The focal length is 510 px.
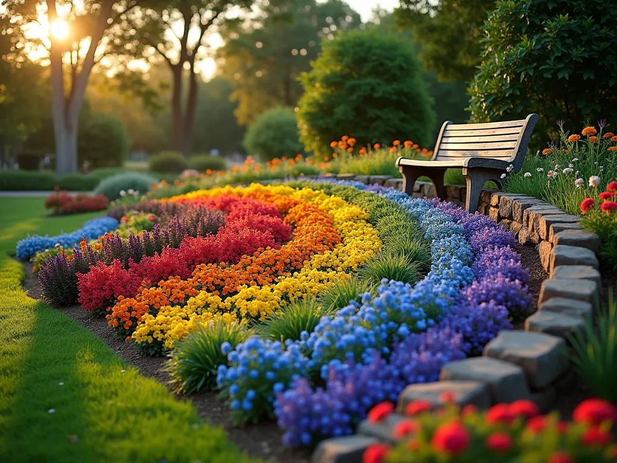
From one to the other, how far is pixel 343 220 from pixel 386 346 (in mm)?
3421

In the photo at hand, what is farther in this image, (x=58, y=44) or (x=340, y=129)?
(x=58, y=44)

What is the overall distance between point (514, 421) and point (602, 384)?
805 millimetres

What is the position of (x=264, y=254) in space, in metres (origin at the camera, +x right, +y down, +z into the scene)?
(-0.47, 0.25, 5.50)

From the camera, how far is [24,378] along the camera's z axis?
3646 mm

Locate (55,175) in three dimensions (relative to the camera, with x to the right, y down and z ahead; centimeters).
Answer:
(-1108, -244, 2230)

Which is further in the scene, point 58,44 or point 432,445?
point 58,44

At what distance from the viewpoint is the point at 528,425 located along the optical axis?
2.11 metres

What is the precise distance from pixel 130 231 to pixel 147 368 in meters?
3.85

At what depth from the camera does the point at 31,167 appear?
3153cm

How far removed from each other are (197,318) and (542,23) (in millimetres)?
5687

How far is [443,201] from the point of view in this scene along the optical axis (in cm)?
663

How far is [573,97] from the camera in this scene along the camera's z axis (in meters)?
7.10

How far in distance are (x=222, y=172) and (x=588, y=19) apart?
949 cm

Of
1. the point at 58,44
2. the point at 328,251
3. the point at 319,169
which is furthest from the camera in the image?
the point at 58,44

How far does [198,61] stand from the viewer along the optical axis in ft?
102

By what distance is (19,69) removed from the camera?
23.9 metres

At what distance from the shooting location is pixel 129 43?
26.0 metres

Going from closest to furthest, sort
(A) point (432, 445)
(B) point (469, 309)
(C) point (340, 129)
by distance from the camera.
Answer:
(A) point (432, 445), (B) point (469, 309), (C) point (340, 129)

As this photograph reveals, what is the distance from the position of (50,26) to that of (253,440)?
21698 millimetres

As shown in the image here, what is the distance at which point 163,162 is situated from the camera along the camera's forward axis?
2711cm

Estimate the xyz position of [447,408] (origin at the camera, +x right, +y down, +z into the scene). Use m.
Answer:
(0.57, 0.72, 2.08)
